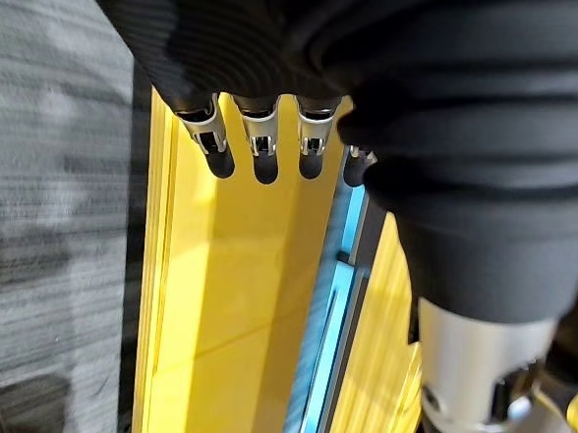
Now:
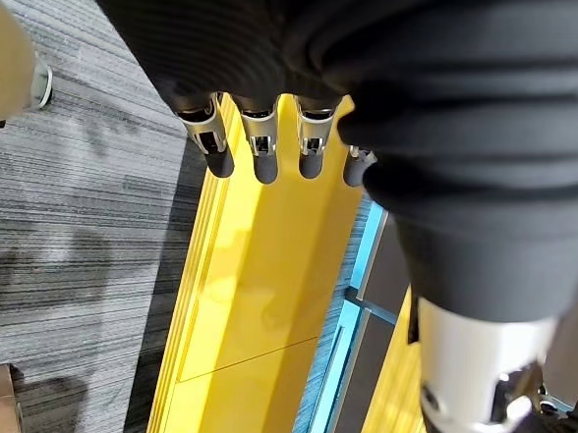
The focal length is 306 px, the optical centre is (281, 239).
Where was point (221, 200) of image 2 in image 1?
[171, 176]
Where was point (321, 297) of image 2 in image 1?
[308, 267]
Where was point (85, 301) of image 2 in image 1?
[47, 298]
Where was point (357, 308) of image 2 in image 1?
[349, 270]
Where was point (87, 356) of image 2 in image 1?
[64, 353]
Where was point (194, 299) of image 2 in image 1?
[158, 289]
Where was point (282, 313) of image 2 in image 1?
[264, 289]
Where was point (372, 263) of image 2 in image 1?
[362, 223]
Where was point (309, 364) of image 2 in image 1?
[300, 334]
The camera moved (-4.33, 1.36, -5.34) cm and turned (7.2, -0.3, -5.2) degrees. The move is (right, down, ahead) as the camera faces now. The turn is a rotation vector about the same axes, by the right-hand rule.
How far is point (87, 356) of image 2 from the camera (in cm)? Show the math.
In image 1: (64, 353)
Lens distortion: small
With the camera's turn undone = (64, 353) rotated by (-7.2, 0.3, 5.2) degrees = (43, 377)
Disparity in x = 43 − 87 = -44 px
Pixels from centre = 43 − 281 = -238 px
Depth = (focal length × move right − pixels from centre × move ahead) / disparity = (306 × (-4.33) − (-238) × (-5.34)) / (-44) = (-1324.98 − 1270.92) / (-44) = -2595.9 / (-44) = 59.0 cm
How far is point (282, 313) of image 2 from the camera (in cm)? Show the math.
In image 1: (264, 289)
Lens distortion: small
With the camera's turn undone = (264, 289) rotated by (-7.2, 0.3, 5.2) degrees = (259, 328)
Disparity in x = 259 − 282 = -23 px
Pixels from centre = 259 − 281 = -22 px
Depth = (focal length × move right − pixels from centre × move ahead) / disparity = (306 × (-4.33) − (-22) × (-5.34)) / (-23) = (-1324.98 − 117.48) / (-23) = -1442.46 / (-23) = 62.7 cm
